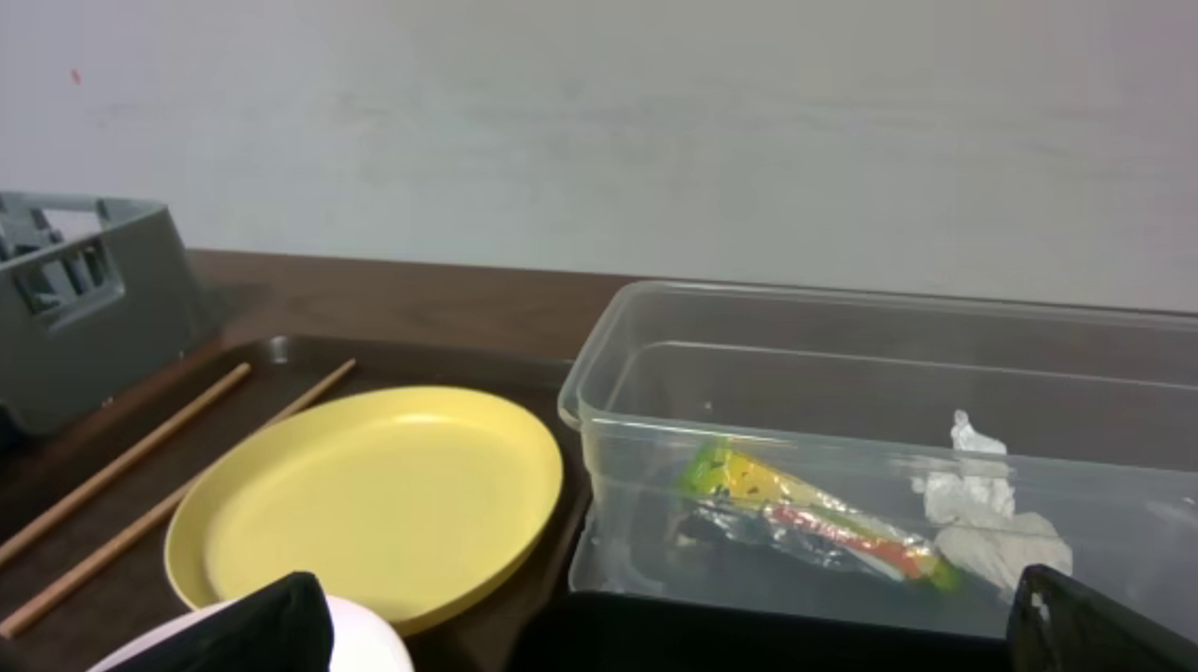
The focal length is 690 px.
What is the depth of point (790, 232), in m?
0.58
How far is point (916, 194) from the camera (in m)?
0.55
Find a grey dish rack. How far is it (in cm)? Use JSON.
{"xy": [96, 311], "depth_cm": 45.1}
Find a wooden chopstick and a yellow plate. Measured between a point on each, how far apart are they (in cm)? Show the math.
Wooden chopstick: pixel (30, 613), depth ≈ 29.8 cm
Yellow plate: pixel (390, 496), depth ≈ 36.2 cm
Offset in the image plane ≈ 13.8 cm
Depth offset = 36.2 - 29.8 = 6.4 cm
Straight-line distance = √(offset in the image plane² + depth offset²) = √(13.8² + 6.4²) = 15.2 cm
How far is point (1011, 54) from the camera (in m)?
0.49
